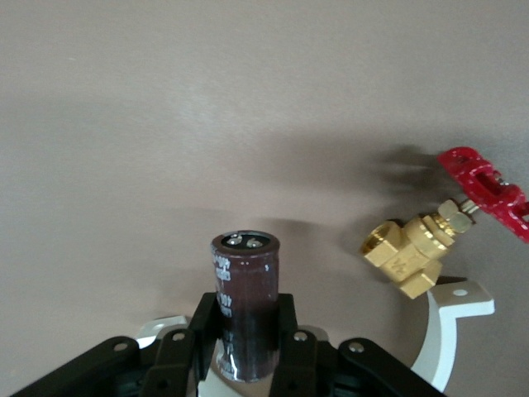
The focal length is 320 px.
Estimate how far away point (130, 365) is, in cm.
10.6
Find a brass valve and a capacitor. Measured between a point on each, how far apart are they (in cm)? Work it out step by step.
Brass valve: pixel (413, 252), depth: about 15.6 cm
Capacitor: pixel (245, 306), depth: about 13.3 cm
Difference in the image plane: about 8.3 cm
Depth difference = 15.6 - 13.3 = 2.3 cm
Straight-line distance = sqrt(difference in the image plane^2 + depth difference^2) = sqrt(8.3^2 + 2.3^2) = 8.6 cm
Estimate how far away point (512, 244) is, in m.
0.170
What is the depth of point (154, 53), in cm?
18.3
